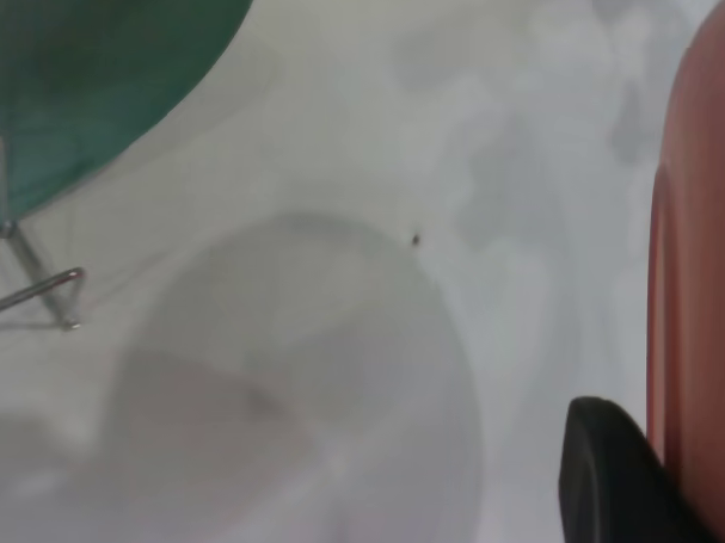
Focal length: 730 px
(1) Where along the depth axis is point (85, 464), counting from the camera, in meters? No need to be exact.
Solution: 0.25 meters
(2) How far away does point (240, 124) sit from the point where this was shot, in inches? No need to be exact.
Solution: 12 inches
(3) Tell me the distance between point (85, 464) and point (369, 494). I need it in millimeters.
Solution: 111 millimeters
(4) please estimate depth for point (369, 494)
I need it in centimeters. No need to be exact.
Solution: 30 centimeters
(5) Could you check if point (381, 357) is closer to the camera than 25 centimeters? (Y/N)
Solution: N
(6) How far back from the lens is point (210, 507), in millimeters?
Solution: 267 millimeters
